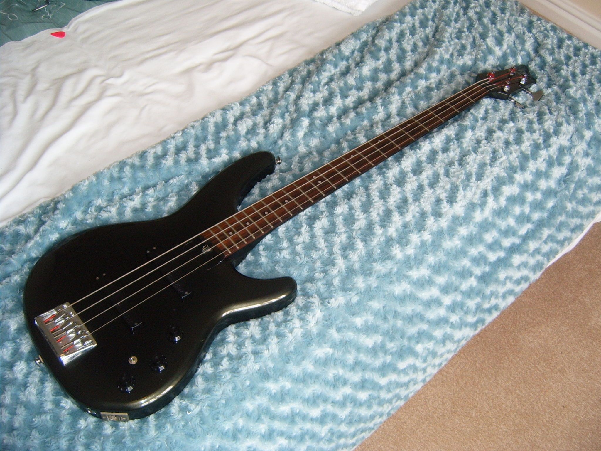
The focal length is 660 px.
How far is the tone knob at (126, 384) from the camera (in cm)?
84.9
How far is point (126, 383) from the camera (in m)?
0.842
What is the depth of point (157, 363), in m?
0.863
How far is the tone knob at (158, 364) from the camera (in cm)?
87.0
